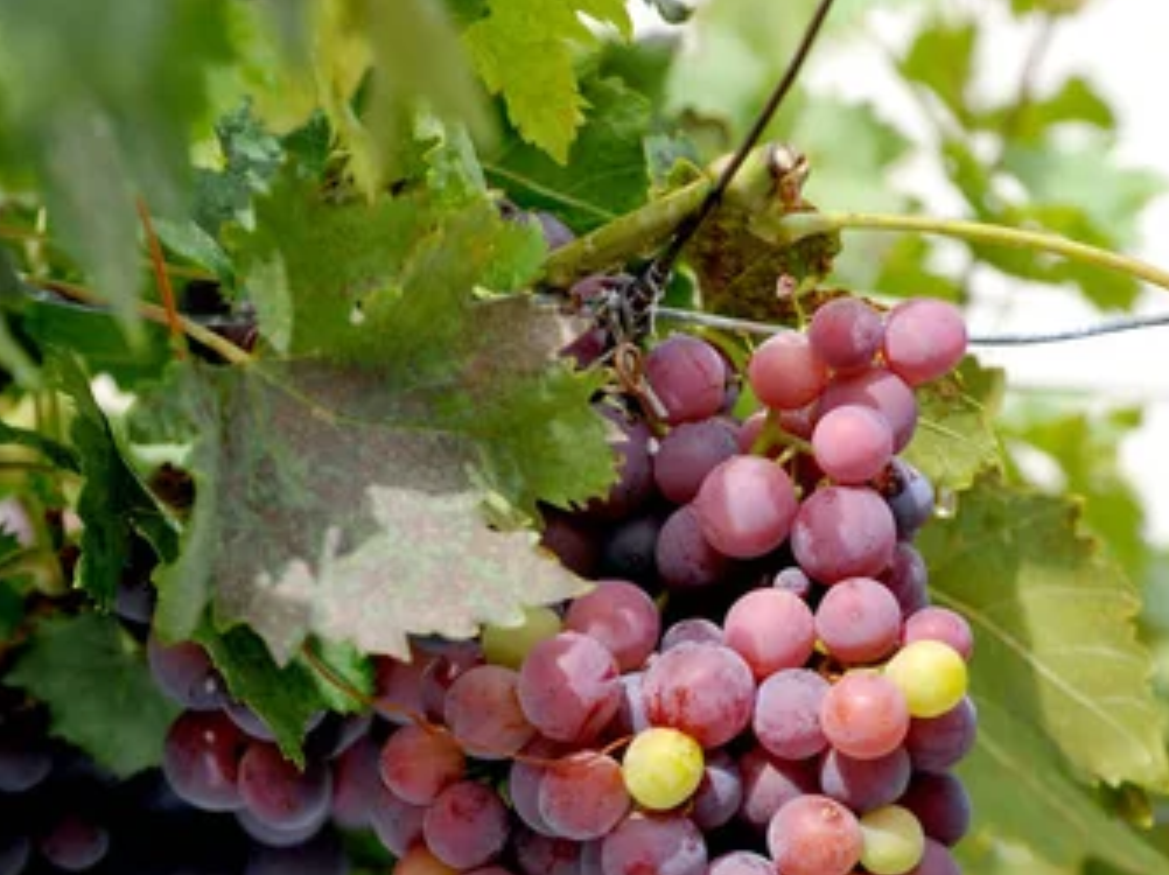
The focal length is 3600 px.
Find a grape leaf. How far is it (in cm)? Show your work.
Pixel: (383, 491)
Endpoints: (162, 575), (596, 425)
Span in pixels = √((596 - 162)² + (575 - 425)²) = 459 px
Physical span ≈ 8.3 cm
Distance = focal length × physical span / span in pixels = 3600 × 8.3 / 459 = 65.1 cm
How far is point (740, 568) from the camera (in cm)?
68.2
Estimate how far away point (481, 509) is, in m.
0.653
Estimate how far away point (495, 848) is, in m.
0.676
